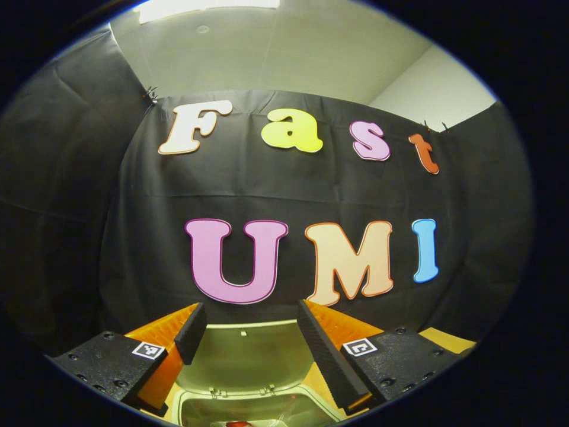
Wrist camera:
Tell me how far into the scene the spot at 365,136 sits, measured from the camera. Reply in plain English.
The depth of the spot at 365,136 is 698 millimeters.
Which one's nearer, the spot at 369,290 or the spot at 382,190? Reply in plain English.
Comparing the spot at 369,290 and the spot at 382,190, the smaller distance from the camera belongs to the spot at 369,290.
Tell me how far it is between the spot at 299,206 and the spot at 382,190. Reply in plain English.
The segment joining the spot at 299,206 and the spot at 382,190 has a length of 344 millimeters.
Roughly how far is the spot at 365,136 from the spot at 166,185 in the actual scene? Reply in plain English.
Measured point to point, the spot at 365,136 and the spot at 166,185 are 807 millimeters apart.
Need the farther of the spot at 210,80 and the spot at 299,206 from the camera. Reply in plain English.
Ranking the spot at 210,80 and the spot at 299,206 by depth, the farther comes out as the spot at 210,80.
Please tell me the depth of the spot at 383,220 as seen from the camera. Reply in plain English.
The depth of the spot at 383,220 is 618 millimeters.
